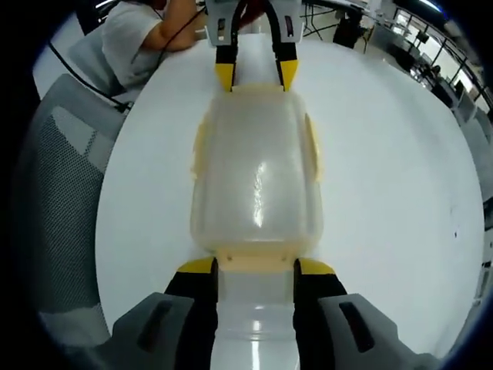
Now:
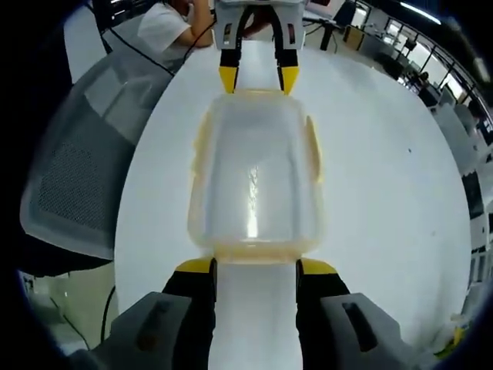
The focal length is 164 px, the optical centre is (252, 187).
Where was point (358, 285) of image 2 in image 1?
out of view
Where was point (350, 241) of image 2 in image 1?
out of view
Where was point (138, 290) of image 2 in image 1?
out of view
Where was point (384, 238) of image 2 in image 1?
out of view
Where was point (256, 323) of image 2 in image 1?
out of view
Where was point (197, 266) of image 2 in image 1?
on the gripper
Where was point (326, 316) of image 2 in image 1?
on the gripper
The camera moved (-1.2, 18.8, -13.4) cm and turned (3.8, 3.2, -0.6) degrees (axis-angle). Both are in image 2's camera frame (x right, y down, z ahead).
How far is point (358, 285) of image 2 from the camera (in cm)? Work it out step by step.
Match in image 1: out of view, so can't triangulate
Estimated depth ≈ 15.9 cm
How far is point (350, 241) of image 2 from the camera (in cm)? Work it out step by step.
Match in image 1: out of view, so can't triangulate
Estimated depth ≈ 18.4 cm
